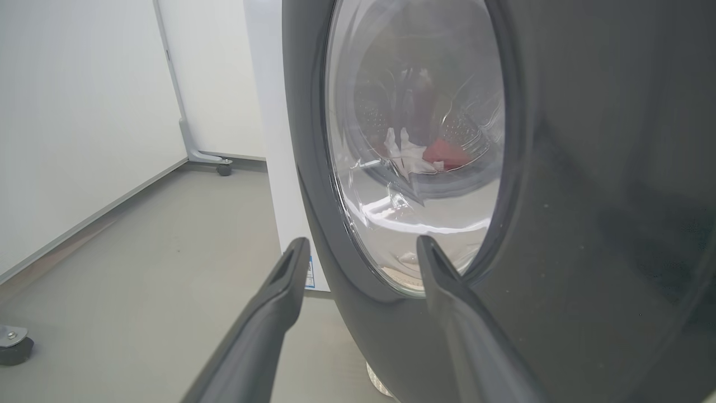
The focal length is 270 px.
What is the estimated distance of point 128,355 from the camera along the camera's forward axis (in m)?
0.416

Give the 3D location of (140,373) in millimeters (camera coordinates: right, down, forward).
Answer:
(-336, 248, 402)

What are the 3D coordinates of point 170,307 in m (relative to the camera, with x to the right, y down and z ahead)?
(-0.350, 0.176, 0.496)

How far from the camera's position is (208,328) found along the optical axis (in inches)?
19.10

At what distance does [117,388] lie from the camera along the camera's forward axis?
0.378m

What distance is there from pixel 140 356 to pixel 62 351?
0.372ft

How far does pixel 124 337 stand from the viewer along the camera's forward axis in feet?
1.423

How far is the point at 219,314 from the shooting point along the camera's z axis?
512 mm

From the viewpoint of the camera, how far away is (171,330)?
1.529ft

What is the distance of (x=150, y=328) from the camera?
0.458m

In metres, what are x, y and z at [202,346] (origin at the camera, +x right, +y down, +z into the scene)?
(-0.268, 0.230, 0.458)

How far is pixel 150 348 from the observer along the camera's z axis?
0.433m

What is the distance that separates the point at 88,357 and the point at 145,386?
0.343 feet

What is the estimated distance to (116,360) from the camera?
40.6cm
